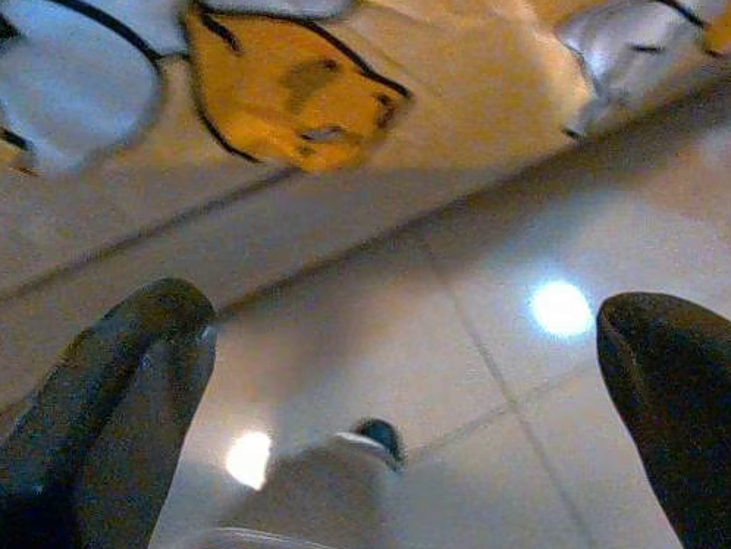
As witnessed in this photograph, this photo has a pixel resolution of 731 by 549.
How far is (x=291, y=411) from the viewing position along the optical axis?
683mm

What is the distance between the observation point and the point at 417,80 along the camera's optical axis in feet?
1.218

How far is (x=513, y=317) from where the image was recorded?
28.01 inches

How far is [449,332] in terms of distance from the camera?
0.706 metres

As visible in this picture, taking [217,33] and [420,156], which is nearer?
[217,33]

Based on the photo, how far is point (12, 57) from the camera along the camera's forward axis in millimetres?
283

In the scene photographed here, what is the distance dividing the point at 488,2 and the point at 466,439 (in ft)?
1.587

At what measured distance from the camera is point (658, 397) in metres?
0.086

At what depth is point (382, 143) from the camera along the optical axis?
42.8 centimetres

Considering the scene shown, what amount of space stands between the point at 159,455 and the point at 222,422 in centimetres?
63.1

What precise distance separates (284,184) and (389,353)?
275 millimetres

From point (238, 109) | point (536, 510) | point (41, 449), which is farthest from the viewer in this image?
point (536, 510)

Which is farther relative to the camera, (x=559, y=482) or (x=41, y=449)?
(x=559, y=482)

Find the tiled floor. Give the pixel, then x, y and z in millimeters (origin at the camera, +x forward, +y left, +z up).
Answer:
(508, 392), at (685, -162, -134)

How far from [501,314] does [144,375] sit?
0.667 metres

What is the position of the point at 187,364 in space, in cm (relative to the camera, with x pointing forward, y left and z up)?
(9.1, 2.7, -1.4)

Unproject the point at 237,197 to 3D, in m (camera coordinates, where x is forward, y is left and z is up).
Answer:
(0.497, 0.107, 0.064)

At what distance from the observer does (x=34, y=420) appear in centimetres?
6.4
